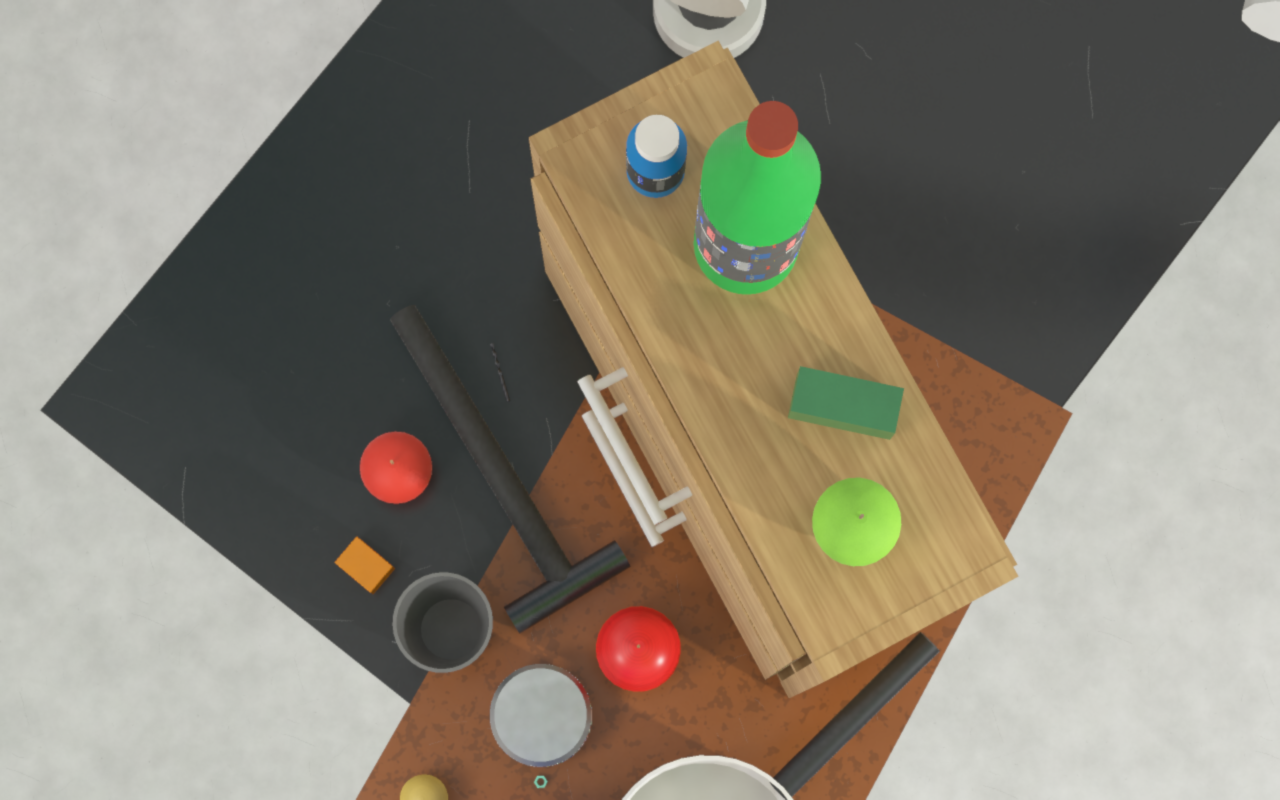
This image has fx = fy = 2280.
The bottle at (656, 156) is how far from the block at (364, 565)? Answer: about 0.54 m
What depth would a depth sensor at the camera report for the point at (731, 572)? Answer: about 1.72 m
The bottle at (656, 156) is how far from the camera? Answer: about 1.56 m
Depth estimate for the cup at (442, 622), please. Answer: about 1.94 m
